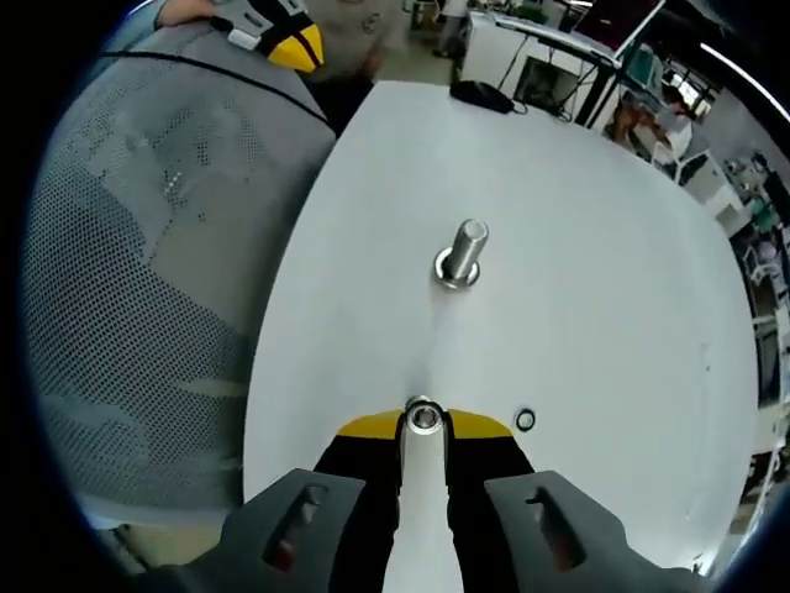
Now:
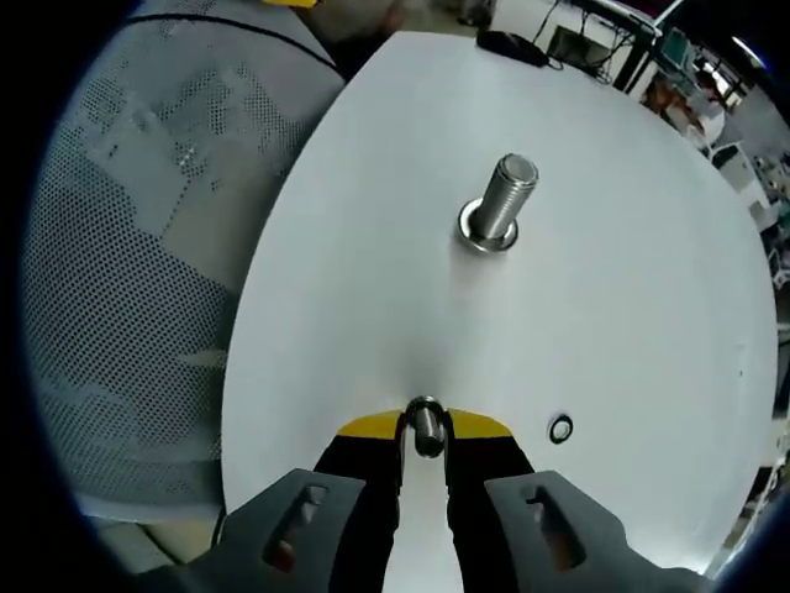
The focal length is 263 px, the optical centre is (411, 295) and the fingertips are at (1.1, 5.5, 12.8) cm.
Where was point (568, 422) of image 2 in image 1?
[531, 414]
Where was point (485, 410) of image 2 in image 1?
[478, 409]
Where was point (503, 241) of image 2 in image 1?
[467, 279]
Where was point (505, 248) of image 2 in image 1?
[470, 284]
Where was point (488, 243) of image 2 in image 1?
[457, 282]
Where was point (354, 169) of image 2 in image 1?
[350, 223]
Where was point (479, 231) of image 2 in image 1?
[449, 273]
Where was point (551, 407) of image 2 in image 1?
[517, 402]
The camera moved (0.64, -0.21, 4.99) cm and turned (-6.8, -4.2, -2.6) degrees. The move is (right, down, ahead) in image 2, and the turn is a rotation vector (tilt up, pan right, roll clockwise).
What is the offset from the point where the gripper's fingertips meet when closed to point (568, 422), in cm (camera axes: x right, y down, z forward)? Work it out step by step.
In image 1: (531, 414)
Lens distortion: too large to triangulate
Depth ≈ 13.1 cm
Right of the camera ≈ 10.0 cm
Down from the camera ≈ 8.0 cm
From the fingertips = (right, down, depth) − fingertips = (10.0, 8.0, 13.1) − (1.1, 5.5, 12.8) = (8.9, 2.5, 0.3) cm
Would the fingertips close on that exact spot? no
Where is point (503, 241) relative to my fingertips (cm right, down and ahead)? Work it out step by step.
In image 1: (467, 279)
Lens distortion: too large to triangulate
Depth ≈ 14.3 cm
Right of the camera ≈ 5.3 cm
Down from the camera ≈ -3.1 cm
From the fingertips = (right, down, depth) − fingertips = (5.3, -3.1, 14.3) − (1.1, 5.5, 12.8) = (4.2, -8.6, 1.5) cm
Would the fingertips close on that exact spot? no
